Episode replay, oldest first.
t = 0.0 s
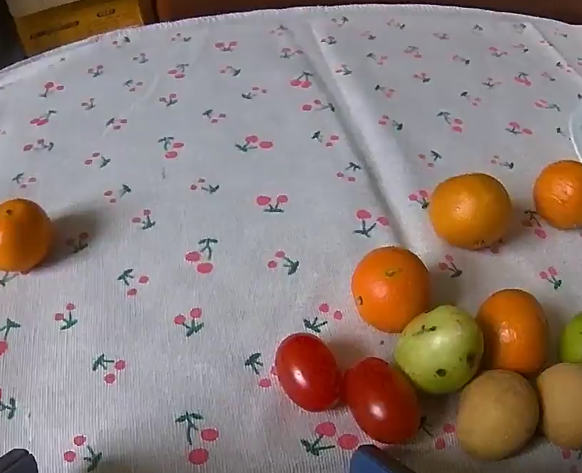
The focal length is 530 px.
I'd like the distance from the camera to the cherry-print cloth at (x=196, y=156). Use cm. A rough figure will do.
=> 26 cm.
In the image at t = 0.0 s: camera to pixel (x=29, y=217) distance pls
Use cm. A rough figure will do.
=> 20 cm or so.
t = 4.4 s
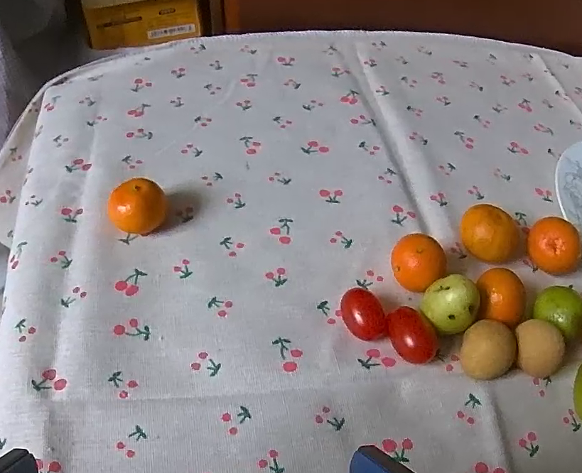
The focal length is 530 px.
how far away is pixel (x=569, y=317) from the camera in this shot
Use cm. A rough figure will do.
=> Somewhere near 24 cm.
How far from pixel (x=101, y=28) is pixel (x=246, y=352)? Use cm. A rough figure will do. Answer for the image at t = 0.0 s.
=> 45 cm
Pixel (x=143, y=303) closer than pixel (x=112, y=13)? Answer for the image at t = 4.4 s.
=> yes
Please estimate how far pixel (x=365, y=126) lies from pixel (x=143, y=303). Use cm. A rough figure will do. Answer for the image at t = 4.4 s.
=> About 20 cm.
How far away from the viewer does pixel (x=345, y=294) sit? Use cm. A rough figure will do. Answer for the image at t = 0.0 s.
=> Depth: 20 cm.
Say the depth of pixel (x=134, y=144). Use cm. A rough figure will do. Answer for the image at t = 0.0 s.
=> About 27 cm from the camera.
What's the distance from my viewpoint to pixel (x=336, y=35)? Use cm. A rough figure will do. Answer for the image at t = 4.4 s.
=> Roughly 45 cm.
